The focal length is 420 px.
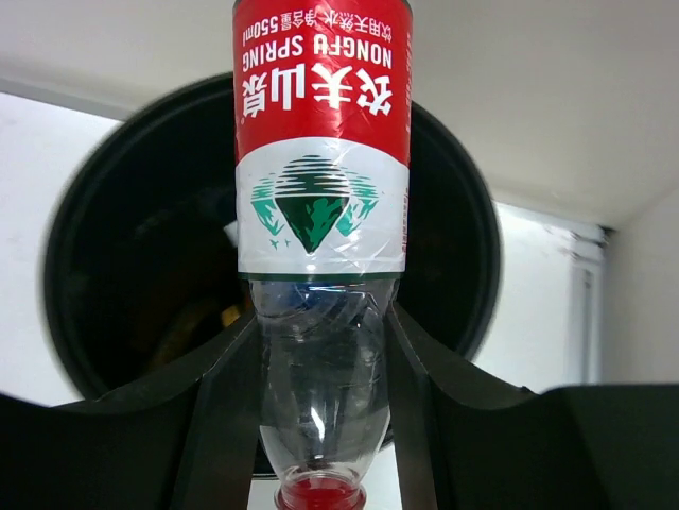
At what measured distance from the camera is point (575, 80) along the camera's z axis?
393 millimetres

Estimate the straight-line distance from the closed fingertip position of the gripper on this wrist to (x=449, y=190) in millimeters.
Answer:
136

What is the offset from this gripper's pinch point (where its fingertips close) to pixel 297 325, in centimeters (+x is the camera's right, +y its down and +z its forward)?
(-0.8, 0.1, -2.4)

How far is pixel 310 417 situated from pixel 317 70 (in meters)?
0.101

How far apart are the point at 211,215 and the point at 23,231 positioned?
0.390 metres

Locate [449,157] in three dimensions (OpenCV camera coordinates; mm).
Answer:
(62, -57, 239)

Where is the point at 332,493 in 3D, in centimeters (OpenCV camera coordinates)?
(-0.3, 7.2, 12.8)

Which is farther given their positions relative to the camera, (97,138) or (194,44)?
(97,138)

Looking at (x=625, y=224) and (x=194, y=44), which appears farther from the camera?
(x=625, y=224)

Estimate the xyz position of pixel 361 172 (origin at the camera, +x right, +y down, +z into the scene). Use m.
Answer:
(0.006, -0.025, 0.121)

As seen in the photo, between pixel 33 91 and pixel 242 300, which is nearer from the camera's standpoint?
pixel 242 300

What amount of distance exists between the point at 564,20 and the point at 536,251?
27.0 centimetres

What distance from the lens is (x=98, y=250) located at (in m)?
0.215

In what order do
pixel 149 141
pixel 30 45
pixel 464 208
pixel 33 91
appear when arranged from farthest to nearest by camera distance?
pixel 33 91 → pixel 30 45 → pixel 464 208 → pixel 149 141

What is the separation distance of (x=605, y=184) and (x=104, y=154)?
51.8 cm

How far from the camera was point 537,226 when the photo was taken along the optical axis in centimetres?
54.8

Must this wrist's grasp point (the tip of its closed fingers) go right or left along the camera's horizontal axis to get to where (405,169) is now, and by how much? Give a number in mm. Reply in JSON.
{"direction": "right", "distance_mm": 26}

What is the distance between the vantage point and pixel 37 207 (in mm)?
536

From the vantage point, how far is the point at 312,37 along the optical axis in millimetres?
116

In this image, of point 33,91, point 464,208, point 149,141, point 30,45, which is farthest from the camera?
point 33,91

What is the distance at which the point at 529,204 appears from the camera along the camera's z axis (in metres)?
0.559

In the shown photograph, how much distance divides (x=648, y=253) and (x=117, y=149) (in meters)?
0.542

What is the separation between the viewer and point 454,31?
0.385 metres

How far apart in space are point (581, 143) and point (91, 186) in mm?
467

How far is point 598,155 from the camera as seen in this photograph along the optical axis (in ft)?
1.509

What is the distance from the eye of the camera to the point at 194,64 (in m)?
0.514

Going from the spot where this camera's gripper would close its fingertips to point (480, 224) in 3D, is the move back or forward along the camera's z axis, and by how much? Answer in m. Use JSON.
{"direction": "forward", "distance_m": 0.091}
